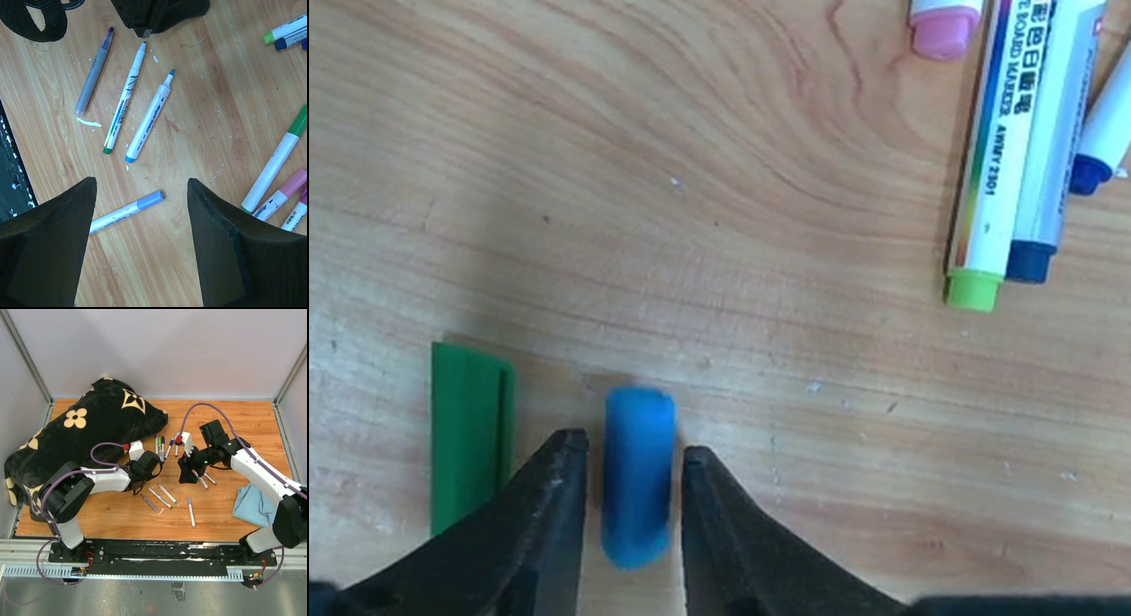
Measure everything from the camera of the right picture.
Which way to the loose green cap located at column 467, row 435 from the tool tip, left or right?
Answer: That's left.
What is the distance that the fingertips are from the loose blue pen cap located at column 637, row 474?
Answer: Looks like 0.3 in.
